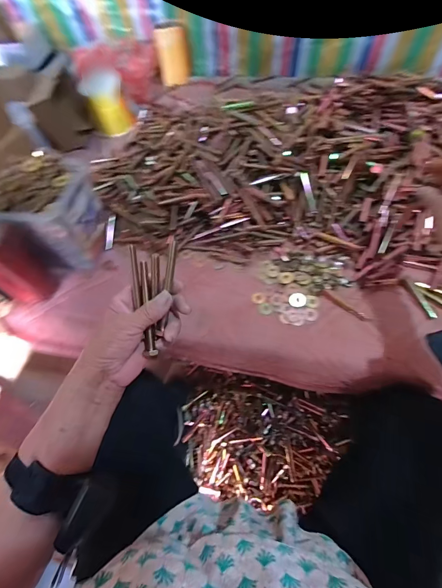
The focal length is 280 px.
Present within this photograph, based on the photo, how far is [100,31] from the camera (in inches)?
32.93

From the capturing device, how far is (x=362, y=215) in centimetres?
53.7

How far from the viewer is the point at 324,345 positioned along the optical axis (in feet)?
1.501

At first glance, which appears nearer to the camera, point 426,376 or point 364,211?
point 426,376

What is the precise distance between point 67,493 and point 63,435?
0.056 metres

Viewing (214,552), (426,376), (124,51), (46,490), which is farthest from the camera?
(124,51)

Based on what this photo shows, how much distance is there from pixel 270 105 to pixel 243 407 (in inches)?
26.39

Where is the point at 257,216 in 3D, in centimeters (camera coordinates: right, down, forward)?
(7.2, -15.3, 54.3)

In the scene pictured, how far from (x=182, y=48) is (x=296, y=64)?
1.135ft

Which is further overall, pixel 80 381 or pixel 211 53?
pixel 211 53

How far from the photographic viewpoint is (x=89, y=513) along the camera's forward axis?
40.8 centimetres

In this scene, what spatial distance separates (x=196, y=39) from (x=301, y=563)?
1.208 metres

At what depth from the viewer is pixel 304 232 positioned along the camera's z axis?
0.554 m

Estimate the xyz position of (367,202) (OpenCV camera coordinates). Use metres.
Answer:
(0.285, -0.178, 0.536)

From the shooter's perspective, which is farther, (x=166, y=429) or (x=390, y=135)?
(x=390, y=135)

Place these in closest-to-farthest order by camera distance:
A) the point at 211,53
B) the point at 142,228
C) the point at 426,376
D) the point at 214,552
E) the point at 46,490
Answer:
1. the point at 46,490
2. the point at 214,552
3. the point at 426,376
4. the point at 142,228
5. the point at 211,53

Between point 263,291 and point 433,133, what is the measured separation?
0.461m

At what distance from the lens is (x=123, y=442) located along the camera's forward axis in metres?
0.468

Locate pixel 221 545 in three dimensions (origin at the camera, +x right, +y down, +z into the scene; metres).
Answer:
(0.000, 0.274, 0.300)

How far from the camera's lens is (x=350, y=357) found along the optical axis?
0.445 metres

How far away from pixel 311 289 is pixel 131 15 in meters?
0.963

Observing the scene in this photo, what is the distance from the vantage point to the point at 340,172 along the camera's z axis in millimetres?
564

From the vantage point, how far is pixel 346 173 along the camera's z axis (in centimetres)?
56.1
